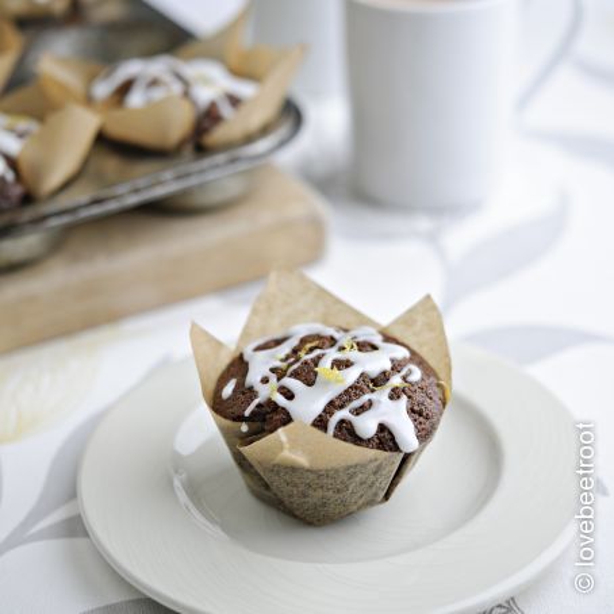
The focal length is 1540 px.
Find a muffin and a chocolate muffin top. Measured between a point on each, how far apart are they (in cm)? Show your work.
Muffin: at (180, 92), depth ≈ 64.5 cm
Chocolate muffin top: at (334, 386), depth ≈ 47.3 cm
Gap in the image plane ≈ 13.0 cm
Depth gap = 64.5 - 47.3 = 17.2 cm
Total distance = sqrt(gap in the image plane^2 + depth gap^2) = sqrt(13.0^2 + 17.2^2) = 21.6 cm
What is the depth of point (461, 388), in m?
0.532
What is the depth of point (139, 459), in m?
0.509
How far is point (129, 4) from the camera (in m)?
0.784
